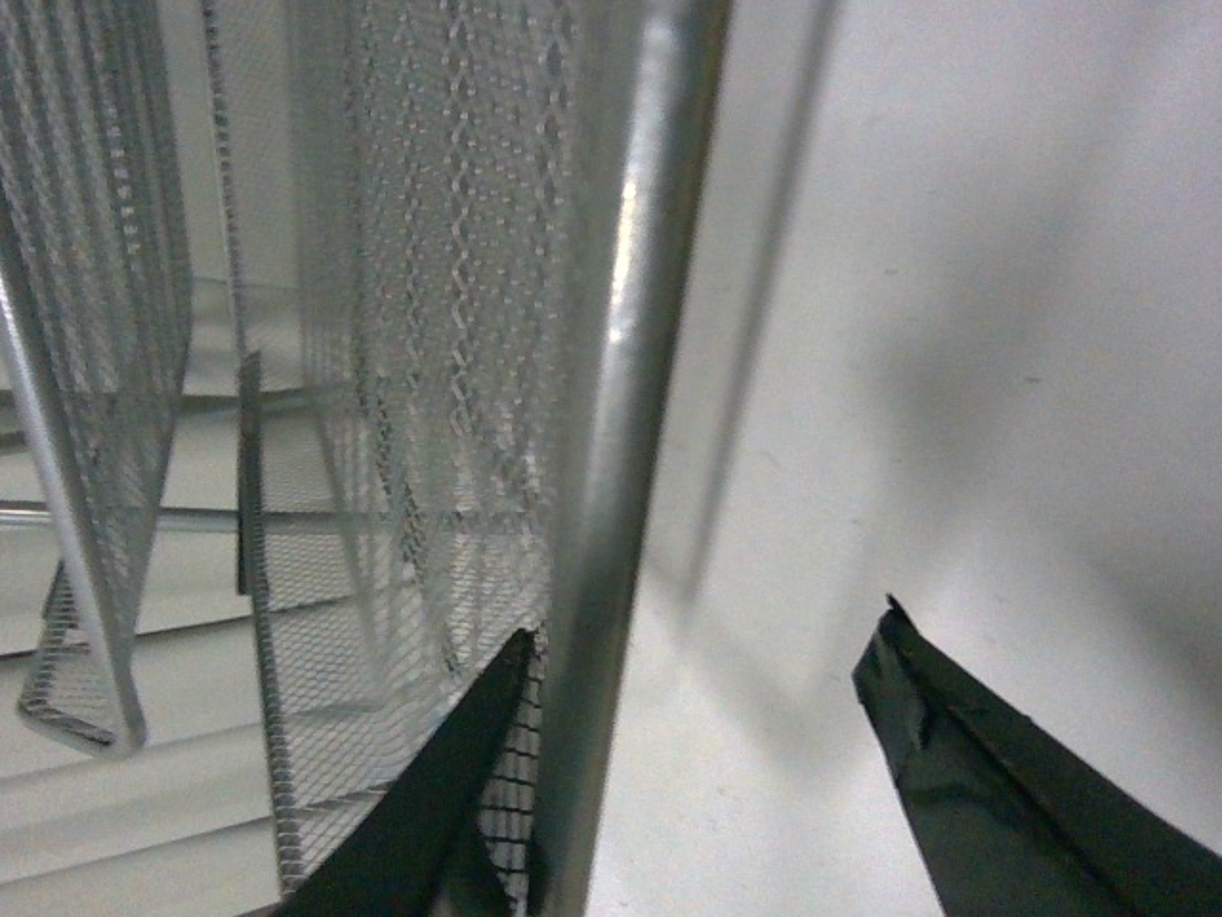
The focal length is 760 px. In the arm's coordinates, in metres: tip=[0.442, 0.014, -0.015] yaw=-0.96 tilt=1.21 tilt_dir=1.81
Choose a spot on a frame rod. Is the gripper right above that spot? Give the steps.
Frame rod: pixel (615, 384)
Spot straight below the gripper: (1057, 579)
Offset right in the image ≈ 0.017 m (as if seen from straight overhead; perspective puts the point's pixel left of the landing spot)
Offset up in the image ≈ 0.035 m
Image right, in the arm's axes = (cos(yaw), sin(yaw)) = (cos(-0.96), sin(-0.96)) = (0.574, -0.819)
Image up, in the arm's axes = (-sin(yaw), cos(yaw)) = (0.819, 0.574)
Move = offset right × image right + offset up × image up = 0.017 × (0.574, -0.819) + 0.035 × (0.819, 0.574) = (0.038, 0.006) m
New position = tip + move = (0.442, 0.014) + (0.038, 0.006) = (0.480, 0.020) m
Distance to move = √(0.038² + 0.006²) = 0.038 m
Lined up (within 0.02 m)? 0.038 ≥ 0.02, so no
